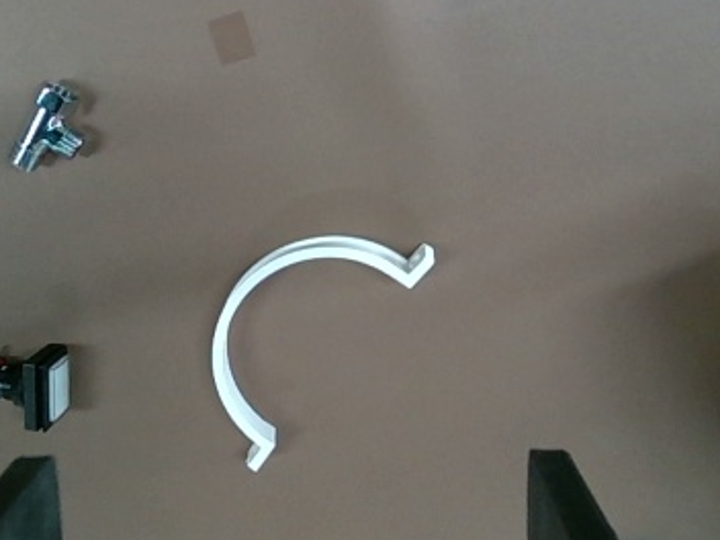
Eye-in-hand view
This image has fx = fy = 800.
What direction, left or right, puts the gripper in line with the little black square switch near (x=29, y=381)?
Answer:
Left
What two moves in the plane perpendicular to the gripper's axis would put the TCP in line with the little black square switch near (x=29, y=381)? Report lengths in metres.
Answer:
Left 0.204 m and down 0.113 m
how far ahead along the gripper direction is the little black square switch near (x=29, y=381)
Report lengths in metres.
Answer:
0.357 m
